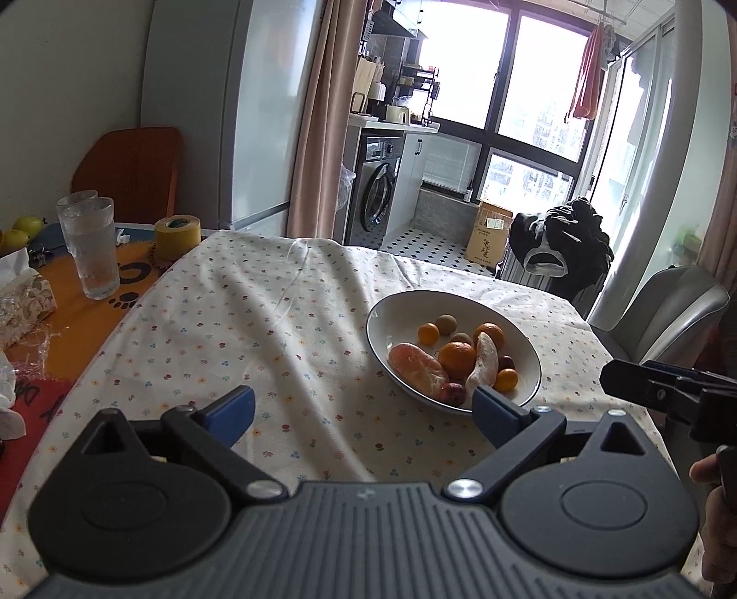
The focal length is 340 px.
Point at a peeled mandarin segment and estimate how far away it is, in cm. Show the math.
Position in the image: (415, 367)
Endpoints: (407, 384), (428, 353)
Span in pixels = sqrt((428 - 407)^2 + (384 - 353)^2) = 37 px
Real span: about 3.9 cm
Distance from the camera = focal length * real span / span in pixels = 340 * 3.9 / 37 = 35.8 cm
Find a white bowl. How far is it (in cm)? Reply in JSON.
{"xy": [395, 319], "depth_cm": 41.1}
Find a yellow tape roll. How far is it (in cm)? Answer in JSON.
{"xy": [178, 236], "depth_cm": 46.7}
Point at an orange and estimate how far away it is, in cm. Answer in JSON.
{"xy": [456, 356], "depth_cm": 34.4}
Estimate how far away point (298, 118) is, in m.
1.08
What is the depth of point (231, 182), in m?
0.93
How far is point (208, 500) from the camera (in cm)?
5.2
